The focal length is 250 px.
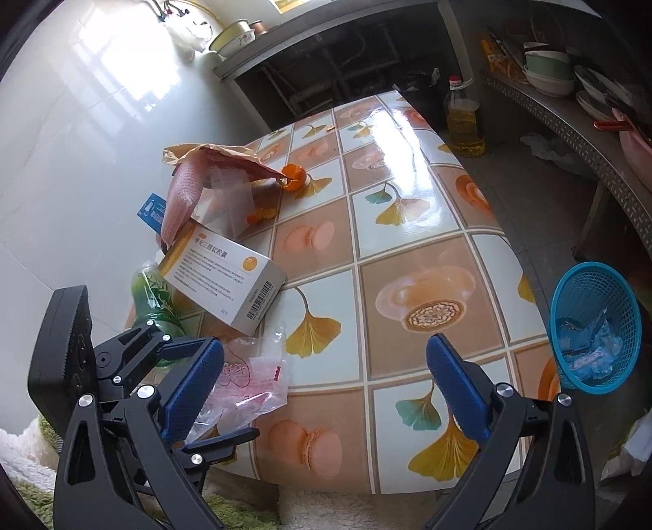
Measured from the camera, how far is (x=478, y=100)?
2.188 ft

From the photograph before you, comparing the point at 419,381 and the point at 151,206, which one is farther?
the point at 151,206

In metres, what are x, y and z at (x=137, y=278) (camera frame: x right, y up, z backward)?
(-0.268, -0.013, -0.289)

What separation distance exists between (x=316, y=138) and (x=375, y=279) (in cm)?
33.3

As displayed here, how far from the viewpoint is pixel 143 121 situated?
496mm

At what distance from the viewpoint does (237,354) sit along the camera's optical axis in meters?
0.22

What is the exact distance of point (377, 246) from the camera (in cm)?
21.3

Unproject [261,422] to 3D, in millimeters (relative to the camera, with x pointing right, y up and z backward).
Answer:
(-49, -121, -166)

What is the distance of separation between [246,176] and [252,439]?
298 millimetres

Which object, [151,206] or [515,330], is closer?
[515,330]

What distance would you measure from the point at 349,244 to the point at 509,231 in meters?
0.68

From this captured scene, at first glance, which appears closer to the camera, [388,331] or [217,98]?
[388,331]

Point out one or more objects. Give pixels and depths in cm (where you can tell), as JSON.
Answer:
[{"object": "blue mesh basket", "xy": [595, 326]}, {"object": "green bottle", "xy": [153, 294], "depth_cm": 25.8}, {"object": "oil bottle", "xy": [465, 118], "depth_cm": 73.8}]

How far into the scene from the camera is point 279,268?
0.771 ft

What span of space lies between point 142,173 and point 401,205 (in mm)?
652

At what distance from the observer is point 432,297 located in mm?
164

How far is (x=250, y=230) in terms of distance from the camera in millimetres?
330

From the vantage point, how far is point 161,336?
0.590 feet
